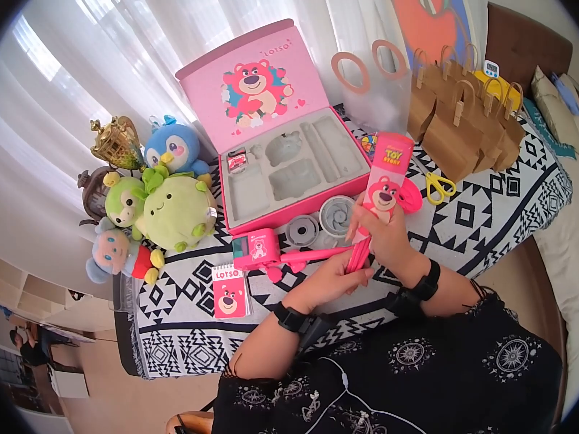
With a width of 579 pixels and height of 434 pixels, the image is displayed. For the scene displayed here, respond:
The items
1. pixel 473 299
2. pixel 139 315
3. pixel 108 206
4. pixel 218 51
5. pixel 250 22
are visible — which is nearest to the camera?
pixel 473 299

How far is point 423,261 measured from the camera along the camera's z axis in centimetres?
28.5

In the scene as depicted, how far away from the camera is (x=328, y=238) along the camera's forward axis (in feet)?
1.434

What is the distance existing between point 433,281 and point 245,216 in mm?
375

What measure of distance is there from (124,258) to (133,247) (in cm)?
4.6

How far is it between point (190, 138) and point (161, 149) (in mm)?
80

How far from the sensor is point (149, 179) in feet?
1.516

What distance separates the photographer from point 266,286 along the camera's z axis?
444 mm

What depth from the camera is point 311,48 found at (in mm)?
431

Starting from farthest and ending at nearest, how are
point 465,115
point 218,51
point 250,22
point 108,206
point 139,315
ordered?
point 139,315, point 108,206, point 218,51, point 250,22, point 465,115

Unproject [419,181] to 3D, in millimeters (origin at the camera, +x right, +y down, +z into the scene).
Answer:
(283, -76, 423)

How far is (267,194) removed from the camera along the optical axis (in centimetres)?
46.5

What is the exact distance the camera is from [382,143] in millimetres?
236

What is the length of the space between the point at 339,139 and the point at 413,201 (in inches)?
8.38

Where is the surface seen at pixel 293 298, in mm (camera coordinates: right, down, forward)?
(6, 135, 352)

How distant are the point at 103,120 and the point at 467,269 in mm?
928

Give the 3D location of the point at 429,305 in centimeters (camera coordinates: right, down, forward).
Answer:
(21.9, 14.1, 28.0)

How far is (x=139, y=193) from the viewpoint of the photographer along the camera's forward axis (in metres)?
0.459

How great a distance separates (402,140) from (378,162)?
0.133 feet

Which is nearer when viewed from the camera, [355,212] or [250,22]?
[355,212]

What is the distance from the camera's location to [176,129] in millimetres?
473

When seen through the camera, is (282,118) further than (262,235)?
Yes
